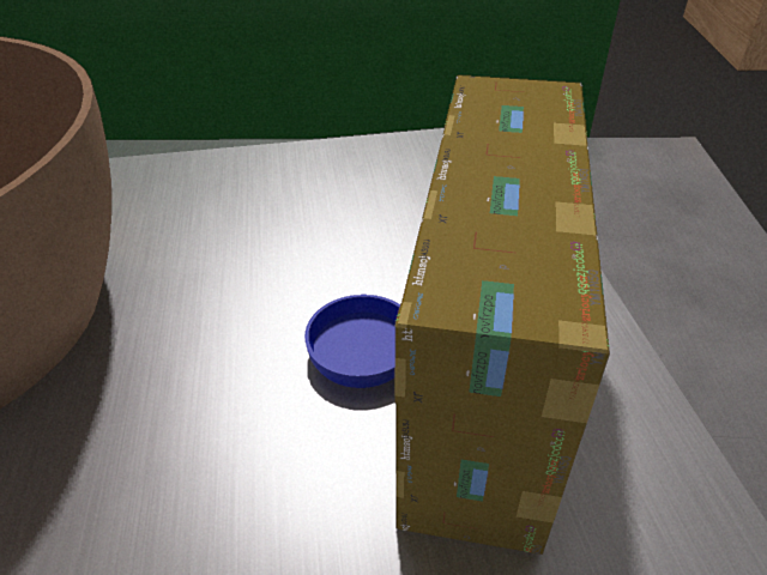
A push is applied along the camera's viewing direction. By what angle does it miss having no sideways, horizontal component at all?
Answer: about 48°
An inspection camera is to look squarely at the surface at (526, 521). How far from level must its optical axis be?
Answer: about 0°
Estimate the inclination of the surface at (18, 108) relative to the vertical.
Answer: about 10°
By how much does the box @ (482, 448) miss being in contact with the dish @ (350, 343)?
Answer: about 0.5cm
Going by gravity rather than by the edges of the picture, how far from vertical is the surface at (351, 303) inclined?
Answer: about 11°
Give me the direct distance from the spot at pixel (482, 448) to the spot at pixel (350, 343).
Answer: about 13.2cm
